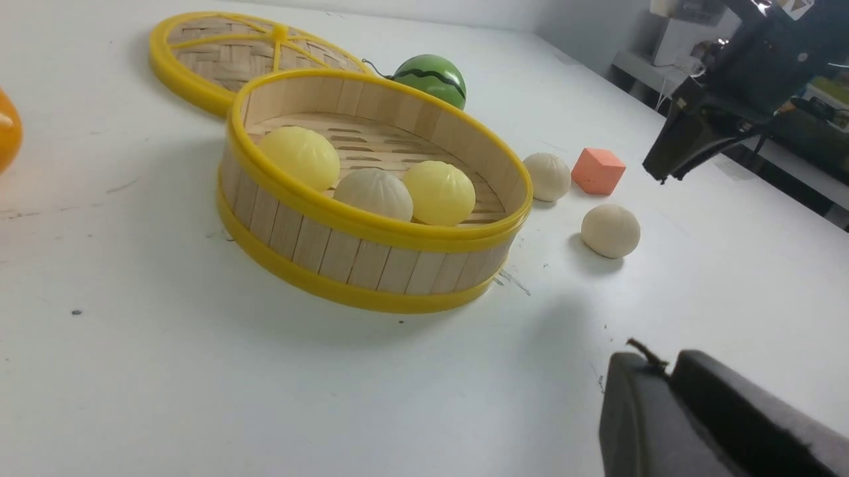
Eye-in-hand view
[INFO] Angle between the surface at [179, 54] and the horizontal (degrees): 14
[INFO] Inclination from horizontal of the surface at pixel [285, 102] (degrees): 81
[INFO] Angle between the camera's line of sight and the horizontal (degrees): 33
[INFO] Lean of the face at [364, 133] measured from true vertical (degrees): 88
